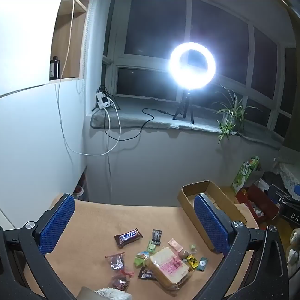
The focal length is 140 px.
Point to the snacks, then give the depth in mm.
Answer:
(151, 256), 275 mm

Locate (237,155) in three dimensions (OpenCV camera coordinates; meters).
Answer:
(0.634, 0.038, 0.883)

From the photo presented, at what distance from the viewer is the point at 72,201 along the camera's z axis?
9.6 centimetres

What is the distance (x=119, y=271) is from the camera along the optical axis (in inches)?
10.02

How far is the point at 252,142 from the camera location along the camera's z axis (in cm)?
83.6

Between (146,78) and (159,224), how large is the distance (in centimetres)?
133.7

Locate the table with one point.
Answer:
[91, 221]

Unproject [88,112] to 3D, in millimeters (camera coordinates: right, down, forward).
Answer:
(-336, -210, 718)

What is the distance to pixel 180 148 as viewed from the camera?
0.820m

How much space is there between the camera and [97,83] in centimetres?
81.4

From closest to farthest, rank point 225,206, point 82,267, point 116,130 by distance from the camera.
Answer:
point 82,267, point 225,206, point 116,130

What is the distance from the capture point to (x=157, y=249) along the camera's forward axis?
33.5 centimetres

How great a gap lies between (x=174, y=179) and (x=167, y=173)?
0.075m

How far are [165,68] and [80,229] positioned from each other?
1476mm

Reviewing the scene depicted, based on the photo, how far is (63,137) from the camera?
0.482 m

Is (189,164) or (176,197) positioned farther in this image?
(176,197)

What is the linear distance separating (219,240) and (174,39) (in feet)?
5.301

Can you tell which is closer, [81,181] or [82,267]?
[82,267]

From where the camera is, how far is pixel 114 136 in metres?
0.750
